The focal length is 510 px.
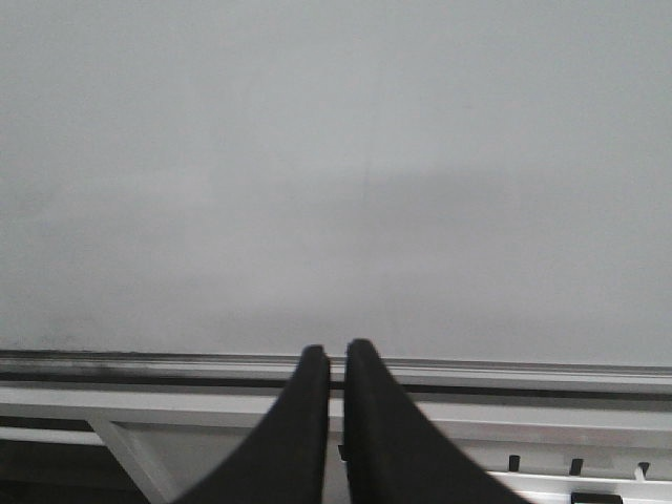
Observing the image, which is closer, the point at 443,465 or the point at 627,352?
the point at 443,465

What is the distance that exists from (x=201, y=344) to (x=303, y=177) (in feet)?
0.471

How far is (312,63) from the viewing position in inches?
7.74

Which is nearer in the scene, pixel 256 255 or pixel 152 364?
pixel 256 255

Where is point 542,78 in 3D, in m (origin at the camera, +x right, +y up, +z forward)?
(0.073, 0.059, 0.187)

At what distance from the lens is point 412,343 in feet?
0.938

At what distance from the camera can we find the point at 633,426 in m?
0.087

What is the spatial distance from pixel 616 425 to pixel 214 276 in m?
0.217

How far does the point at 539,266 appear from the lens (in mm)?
239

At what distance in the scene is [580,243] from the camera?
228 mm

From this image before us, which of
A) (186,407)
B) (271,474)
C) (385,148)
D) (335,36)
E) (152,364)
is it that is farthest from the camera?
(186,407)

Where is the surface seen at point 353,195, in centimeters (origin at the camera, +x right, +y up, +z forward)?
(0.6, 2.0, 23.0)

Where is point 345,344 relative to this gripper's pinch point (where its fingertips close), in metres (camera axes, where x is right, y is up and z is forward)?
(0.003, -0.028, 0.178)

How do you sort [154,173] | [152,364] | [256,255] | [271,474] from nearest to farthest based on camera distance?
[271,474] → [154,173] → [256,255] → [152,364]

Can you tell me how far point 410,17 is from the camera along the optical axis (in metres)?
0.182

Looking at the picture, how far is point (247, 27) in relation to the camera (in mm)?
192

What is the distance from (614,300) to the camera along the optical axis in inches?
9.67

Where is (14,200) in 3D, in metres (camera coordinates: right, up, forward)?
(-0.165, 0.021, 0.263)

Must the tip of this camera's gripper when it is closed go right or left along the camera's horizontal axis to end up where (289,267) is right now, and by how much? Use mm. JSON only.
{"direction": "left", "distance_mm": 27}

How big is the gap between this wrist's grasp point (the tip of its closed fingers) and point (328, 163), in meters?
0.124

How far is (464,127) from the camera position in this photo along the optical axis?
0.666 feet

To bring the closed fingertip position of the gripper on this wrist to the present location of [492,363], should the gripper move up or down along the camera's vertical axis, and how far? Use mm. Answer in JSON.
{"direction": "down", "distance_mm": 36}

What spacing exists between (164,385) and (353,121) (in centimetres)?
24.5

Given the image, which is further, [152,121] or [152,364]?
[152,364]

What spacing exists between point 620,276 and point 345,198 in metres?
0.130

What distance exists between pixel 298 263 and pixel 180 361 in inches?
4.85

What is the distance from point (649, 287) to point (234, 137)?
0.654 ft
